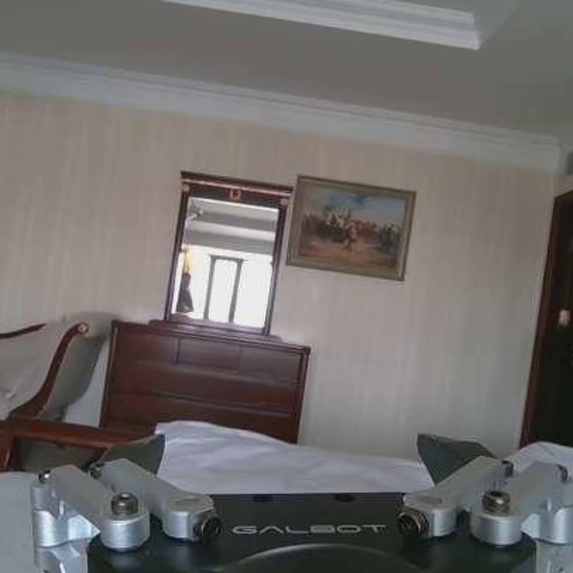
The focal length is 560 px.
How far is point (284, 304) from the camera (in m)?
3.590
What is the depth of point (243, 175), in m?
3.587
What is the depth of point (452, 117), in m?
3.552
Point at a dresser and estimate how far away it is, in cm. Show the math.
Pixel: (170, 373)
Edges: (106, 373), (300, 399)
Span in pixels = √((300 - 106)² + (399 - 373)²) = 196 px
Actual span ≈ 109.9 cm
Distance = focal length × actual span / span in pixels = 560 × 109.9 / 196 = 314.0 cm
